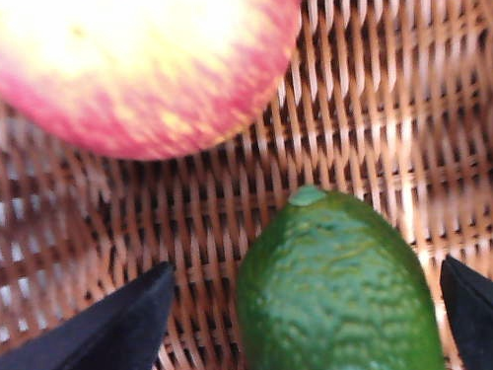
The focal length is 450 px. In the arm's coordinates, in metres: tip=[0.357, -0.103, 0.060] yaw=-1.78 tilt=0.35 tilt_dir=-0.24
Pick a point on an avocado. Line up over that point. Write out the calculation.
Avocado: at (336, 306)
Where the gripper would land: (312, 272)
Gap right in the picture ≈ 0.006 m
Gap up in the picture ≈ -0.002 m
Picture right, in the arm's axes = (cos(yaw), sin(yaw)) = (cos(-1.78), sin(-1.78)) = (-0.208, -0.978)
Picture up, in the arm's axes = (-sin(yaw), cos(yaw)) = (0.978, -0.208)
Move = gap right * picture right + gap up * picture up = 0.006 * (-0.208, -0.978) + (-0.002) * (0.978, -0.208) = (-0.003, -0.005) m
Target = tip + move = (0.357, -0.103) + (-0.003, -0.005) = (0.354, -0.108) m
Length of the move = sqrt((-0.003)^2 + (-0.005)^2) = 0.006 m
Already lined up (within 0.02 m)? 0.006 < 0.02, so yes
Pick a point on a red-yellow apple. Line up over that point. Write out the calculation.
Red-yellow apple: at (135, 37)
Where the gripper would land: (312, 272)
Gap right in the picture ≈ -0.031 m
Gap up in the picture ≈ 0.052 m
Picture right, in the arm's axes = (cos(yaw), sin(yaw)) = (cos(-1.78), sin(-1.78)) = (-0.208, -0.978)
Picture up, in the arm's axes = (-sin(yaw), cos(yaw)) = (0.978, -0.208)
Move = gap right * picture right + gap up * picture up = -0.031 * (-0.208, -0.978) + 0.052 * (0.978, -0.208) = (0.057, 0.020) m
Target = tip + move = (0.357, -0.103) + (0.057, 0.020) = (0.414, -0.083) m
Length of the move = sqrt(0.057^2 + 0.020^2) = 0.060 m
Already lined up (within 0.02 m)? 0.060 >= 0.02, so no
